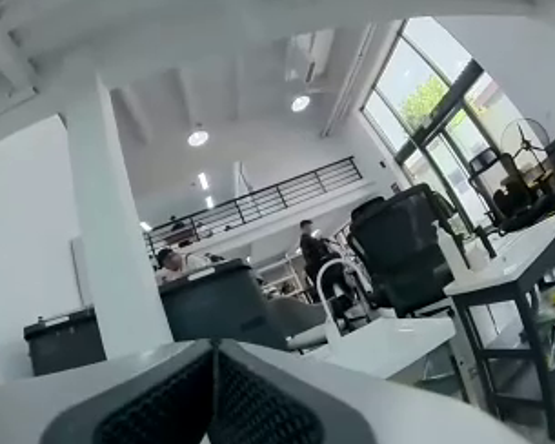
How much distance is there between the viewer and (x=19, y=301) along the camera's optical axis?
1.165 meters

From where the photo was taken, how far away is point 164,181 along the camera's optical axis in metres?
6.405

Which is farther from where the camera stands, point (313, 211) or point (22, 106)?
point (313, 211)

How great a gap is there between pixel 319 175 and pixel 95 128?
6571 mm

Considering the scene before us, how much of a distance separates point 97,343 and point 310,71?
19.237 feet

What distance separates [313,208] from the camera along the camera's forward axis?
22.965ft

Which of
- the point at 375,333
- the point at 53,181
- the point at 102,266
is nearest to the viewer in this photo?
the point at 102,266

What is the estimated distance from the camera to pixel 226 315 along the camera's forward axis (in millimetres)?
1191

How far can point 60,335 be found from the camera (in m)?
0.987

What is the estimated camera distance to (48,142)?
2.091 metres

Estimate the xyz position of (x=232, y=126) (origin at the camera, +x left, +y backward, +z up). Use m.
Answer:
(1.159, -7.038, 2.560)

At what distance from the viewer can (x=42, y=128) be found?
2.052 meters

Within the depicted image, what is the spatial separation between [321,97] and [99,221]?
734.2 cm

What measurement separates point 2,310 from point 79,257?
1.037m

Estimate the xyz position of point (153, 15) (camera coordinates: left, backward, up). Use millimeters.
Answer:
(711, -1338, 1294)

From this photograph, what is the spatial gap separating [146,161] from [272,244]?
12.663ft

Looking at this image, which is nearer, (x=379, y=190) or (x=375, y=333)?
(x=375, y=333)

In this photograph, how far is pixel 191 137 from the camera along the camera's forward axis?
6.040 meters

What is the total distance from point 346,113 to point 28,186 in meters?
7.231

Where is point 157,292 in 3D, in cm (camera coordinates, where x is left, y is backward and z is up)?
(50.9, -109.2, -30.9)

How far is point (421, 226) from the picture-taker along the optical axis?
4.476 feet

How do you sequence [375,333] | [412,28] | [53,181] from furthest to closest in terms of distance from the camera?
[412,28], [53,181], [375,333]

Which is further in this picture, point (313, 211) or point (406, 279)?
point (313, 211)
